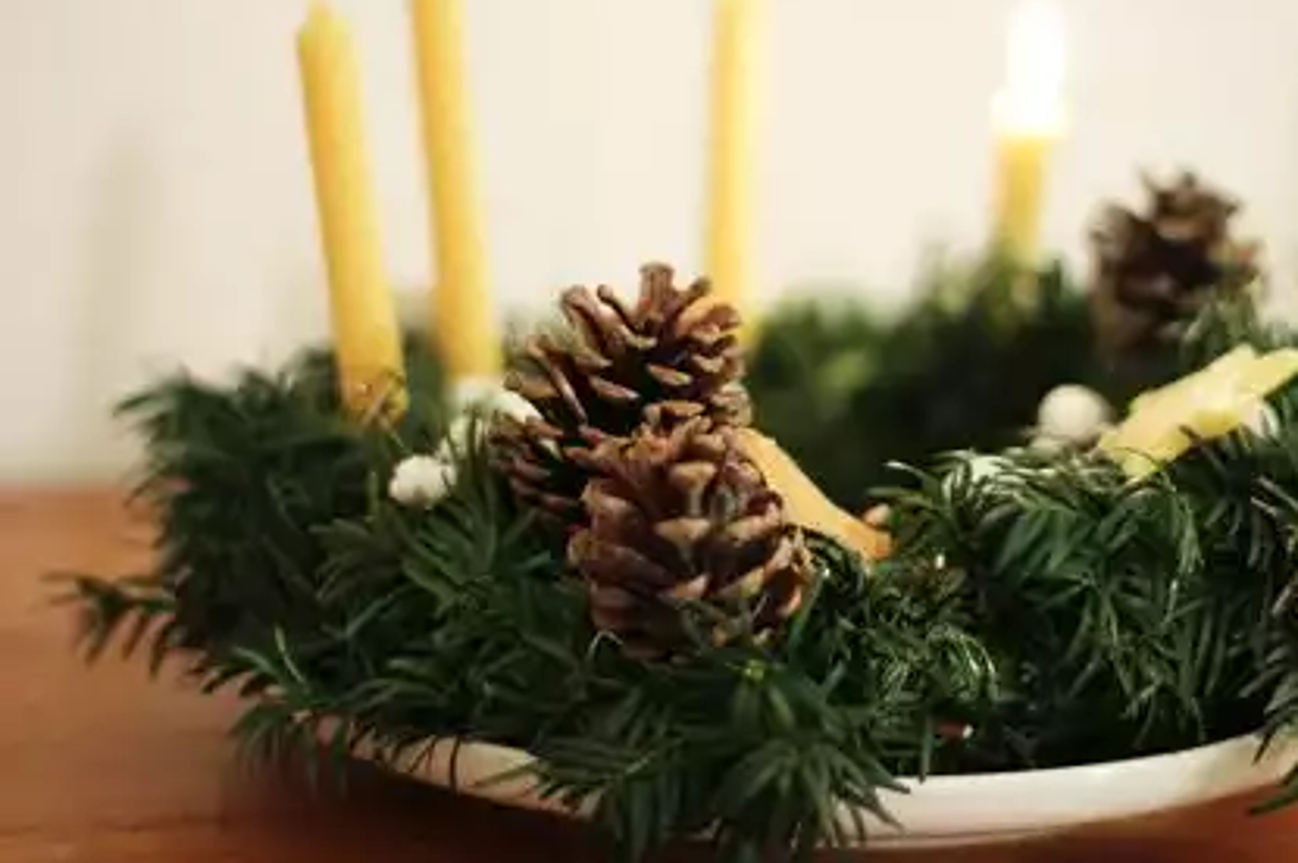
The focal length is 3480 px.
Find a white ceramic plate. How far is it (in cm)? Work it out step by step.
Pixel: (946, 792)
Endpoints: (376, 761), (1277, 780)
Span in pixels = √((1277 − 376)² + (780 − 761)²) = 901 px
Real span ≈ 18.0 cm
Distance from the camera = focal length × real span ÷ span in pixels = 3480 × 18.0 ÷ 901 = 69.5 cm
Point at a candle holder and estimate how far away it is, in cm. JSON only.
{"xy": [849, 558], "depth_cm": 69.1}
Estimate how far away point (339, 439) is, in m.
0.789
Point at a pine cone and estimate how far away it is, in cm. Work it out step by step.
Pixel: (617, 383)
Endpoints: (501, 467), (727, 304)
Span in pixels = √((727 − 501)² + (467 − 304)²) = 279 px
Real span ≈ 5.7 cm
Distance from the camera = focal length × real span ÷ span in pixels = 3480 × 5.7 ÷ 279 = 71.1 cm
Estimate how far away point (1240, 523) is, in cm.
72.6
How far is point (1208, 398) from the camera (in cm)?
75.4
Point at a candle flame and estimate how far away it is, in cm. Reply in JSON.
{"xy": [1033, 70], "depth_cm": 94.8}
